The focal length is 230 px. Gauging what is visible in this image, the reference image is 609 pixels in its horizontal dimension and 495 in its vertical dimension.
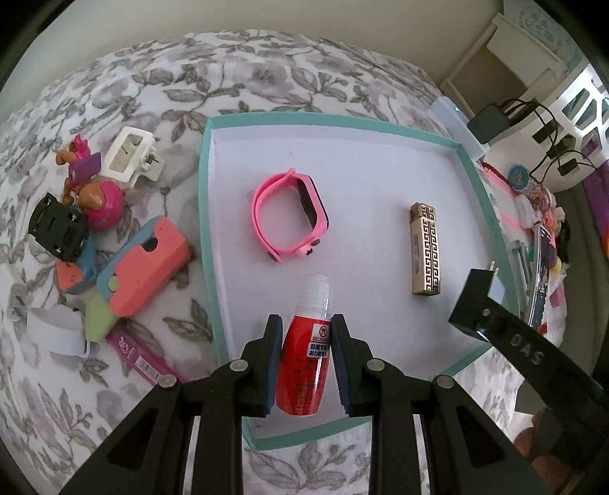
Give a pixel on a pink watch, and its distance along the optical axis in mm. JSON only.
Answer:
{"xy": [289, 215], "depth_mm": 171}

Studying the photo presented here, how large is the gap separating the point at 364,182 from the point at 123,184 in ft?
0.66

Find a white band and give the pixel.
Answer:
(57,329)

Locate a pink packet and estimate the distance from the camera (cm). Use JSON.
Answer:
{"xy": [143, 361], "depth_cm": 11.5}

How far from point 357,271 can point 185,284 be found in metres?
0.12

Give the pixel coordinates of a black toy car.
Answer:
[58,226]

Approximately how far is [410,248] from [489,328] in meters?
0.10

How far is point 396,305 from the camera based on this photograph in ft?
0.56

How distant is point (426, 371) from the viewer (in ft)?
0.54

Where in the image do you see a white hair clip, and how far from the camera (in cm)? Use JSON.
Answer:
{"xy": [131, 157], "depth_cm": 14.2}

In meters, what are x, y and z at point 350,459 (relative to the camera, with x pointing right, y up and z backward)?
(0.037, -0.157, -0.134)

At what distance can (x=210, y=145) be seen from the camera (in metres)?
0.16

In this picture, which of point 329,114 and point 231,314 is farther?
point 329,114

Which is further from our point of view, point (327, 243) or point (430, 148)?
point (430, 148)

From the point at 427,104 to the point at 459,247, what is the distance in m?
0.26

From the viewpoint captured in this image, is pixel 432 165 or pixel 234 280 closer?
pixel 234 280

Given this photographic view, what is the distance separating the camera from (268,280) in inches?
6.14

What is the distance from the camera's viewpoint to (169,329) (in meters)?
0.14

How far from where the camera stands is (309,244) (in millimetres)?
150

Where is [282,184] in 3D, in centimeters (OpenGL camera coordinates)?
(-1.5, 5.6, -16.4)

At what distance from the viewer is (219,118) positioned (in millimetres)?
149

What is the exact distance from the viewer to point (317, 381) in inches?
4.08

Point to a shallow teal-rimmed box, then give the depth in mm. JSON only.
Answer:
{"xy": [207, 213], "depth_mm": 133}
